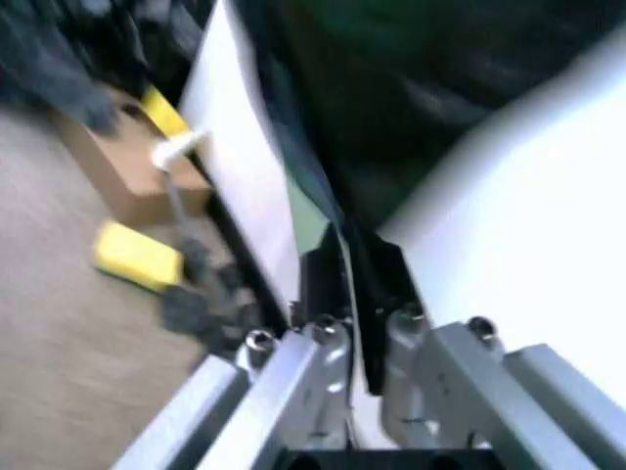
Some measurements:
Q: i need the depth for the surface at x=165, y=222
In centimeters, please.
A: 62.7 centimeters.
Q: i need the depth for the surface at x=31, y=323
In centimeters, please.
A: 37.9 centimeters.
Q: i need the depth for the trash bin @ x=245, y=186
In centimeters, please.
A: 64.9 centimeters.
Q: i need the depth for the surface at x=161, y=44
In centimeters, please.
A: 72.7 centimeters.
